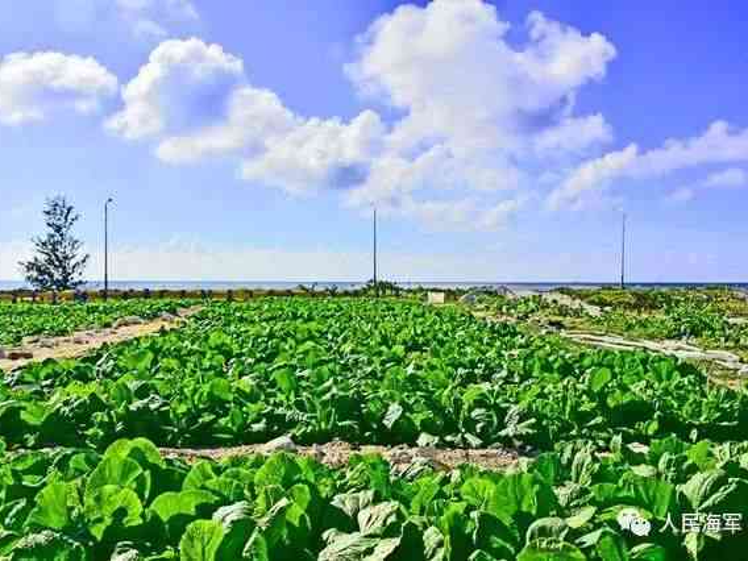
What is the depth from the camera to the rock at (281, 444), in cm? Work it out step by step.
Opposite edges: (261, 448), (296, 445)
Real span parallel to the image plane ≈ 25.5 cm
Span in the image = √((296 - 261)² + (448 - 445)²) = 35 px
Focal length ≈ 800 px
Depth = focal length × real span / span in the image = 800 × 25.5 / 35 = 582.9 cm
